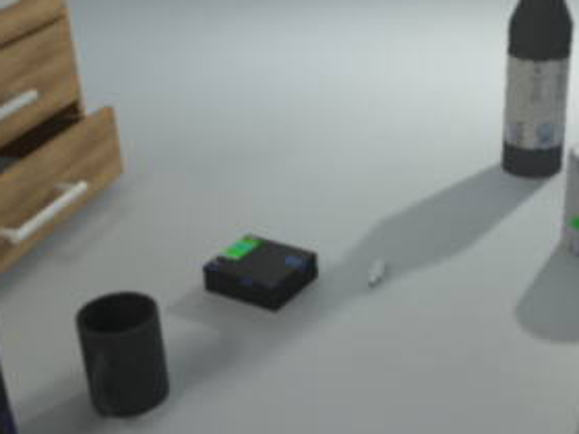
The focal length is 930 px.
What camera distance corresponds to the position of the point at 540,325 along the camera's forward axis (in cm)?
85.1

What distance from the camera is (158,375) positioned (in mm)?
775

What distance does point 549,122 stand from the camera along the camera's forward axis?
1.100 metres

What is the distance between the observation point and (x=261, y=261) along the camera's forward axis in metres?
0.931

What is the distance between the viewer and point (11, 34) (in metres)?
1.040

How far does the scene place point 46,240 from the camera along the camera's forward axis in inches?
41.88

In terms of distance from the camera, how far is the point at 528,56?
1.068 metres

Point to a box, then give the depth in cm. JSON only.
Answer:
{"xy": [261, 271], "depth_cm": 91.3}

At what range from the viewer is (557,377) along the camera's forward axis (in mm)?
781
